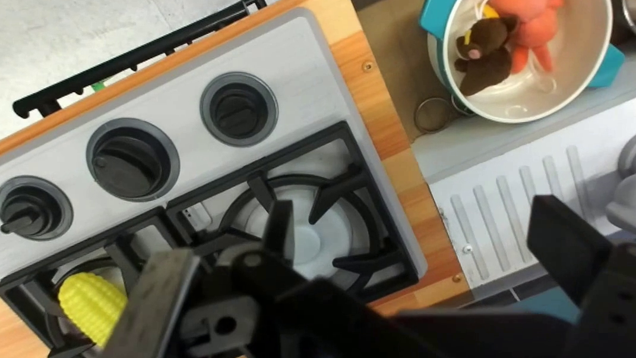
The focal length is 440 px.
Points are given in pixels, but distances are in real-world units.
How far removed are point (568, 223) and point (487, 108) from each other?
205 millimetres

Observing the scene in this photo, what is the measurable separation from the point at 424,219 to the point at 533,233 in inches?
6.81

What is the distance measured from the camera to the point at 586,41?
32.1cm

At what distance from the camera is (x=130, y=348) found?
8.6 centimetres

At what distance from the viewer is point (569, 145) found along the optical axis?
311 mm

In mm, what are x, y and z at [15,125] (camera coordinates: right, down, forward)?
(-603, -108, 903)

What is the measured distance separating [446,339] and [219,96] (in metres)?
0.221

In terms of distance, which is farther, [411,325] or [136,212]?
[136,212]

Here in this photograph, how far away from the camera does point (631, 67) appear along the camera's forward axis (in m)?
0.331

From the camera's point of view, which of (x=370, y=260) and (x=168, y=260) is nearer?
(x=168, y=260)

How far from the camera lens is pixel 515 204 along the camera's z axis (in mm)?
327

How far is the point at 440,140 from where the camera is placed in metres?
0.370

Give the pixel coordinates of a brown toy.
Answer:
(484, 56)

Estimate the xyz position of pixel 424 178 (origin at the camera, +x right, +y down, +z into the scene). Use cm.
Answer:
(7.9, -0.1, 31.9)

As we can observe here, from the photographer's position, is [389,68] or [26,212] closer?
[26,212]

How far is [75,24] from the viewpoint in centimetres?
82.7

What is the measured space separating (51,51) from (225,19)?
70.2 cm

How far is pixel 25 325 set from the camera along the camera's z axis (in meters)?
0.367
